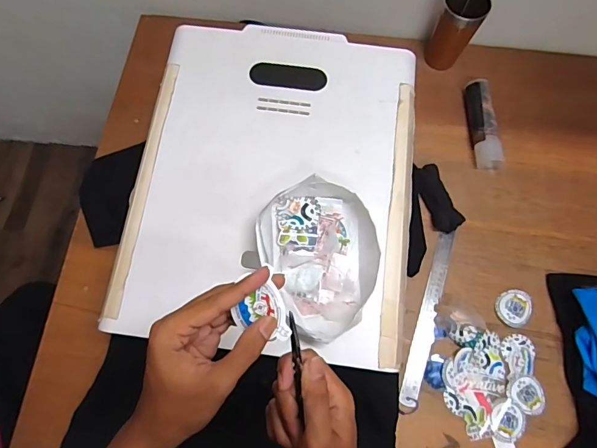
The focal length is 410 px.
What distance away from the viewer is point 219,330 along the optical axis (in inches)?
14.02

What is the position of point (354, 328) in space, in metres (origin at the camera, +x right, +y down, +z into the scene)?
(0.073, 0.136, 0.534)

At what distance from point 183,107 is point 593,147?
2.688ft

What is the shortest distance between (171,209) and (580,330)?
671mm

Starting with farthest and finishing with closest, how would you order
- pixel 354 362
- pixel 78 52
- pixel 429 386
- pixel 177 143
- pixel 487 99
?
1. pixel 78 52
2. pixel 487 99
3. pixel 429 386
4. pixel 177 143
5. pixel 354 362

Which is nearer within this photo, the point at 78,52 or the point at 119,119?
the point at 119,119

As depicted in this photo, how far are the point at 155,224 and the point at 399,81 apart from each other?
436 millimetres

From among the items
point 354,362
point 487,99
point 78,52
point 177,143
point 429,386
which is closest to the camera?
point 354,362

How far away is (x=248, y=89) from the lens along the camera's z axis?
2.099 feet

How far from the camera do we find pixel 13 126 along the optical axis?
1728 mm

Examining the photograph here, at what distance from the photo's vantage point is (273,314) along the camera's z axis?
33.1 centimetres

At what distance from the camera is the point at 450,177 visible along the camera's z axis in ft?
2.556

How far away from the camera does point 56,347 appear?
0.662m

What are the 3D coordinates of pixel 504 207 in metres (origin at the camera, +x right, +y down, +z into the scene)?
(0.380, -0.030, 0.764)

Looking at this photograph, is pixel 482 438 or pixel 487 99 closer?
pixel 482 438

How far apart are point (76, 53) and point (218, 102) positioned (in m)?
1.472

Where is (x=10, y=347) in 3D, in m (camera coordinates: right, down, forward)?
(-0.568, 0.242, 0.780)

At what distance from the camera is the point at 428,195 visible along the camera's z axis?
2.456 feet

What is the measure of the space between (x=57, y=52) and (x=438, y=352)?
185.3 cm

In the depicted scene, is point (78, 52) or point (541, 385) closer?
point (541, 385)

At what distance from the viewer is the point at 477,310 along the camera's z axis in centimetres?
70.3

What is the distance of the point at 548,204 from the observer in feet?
2.479

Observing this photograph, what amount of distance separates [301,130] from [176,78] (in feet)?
0.728
